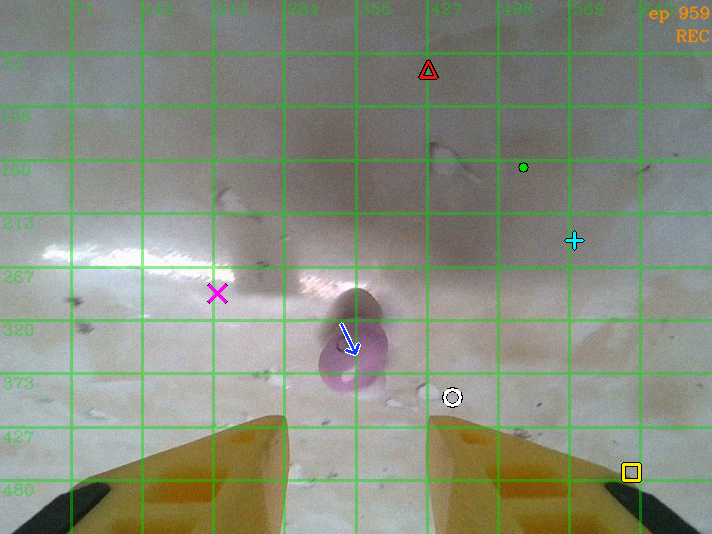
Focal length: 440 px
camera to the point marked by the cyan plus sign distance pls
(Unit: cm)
11.8 centimetres.
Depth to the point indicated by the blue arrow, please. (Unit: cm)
11.2 centimetres.
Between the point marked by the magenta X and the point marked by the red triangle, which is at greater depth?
The point marked by the magenta X.
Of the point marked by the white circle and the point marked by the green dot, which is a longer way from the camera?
The point marked by the white circle.
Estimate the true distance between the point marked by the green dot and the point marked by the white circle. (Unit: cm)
7.5 centimetres.
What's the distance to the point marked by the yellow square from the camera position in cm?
16.6 centimetres.
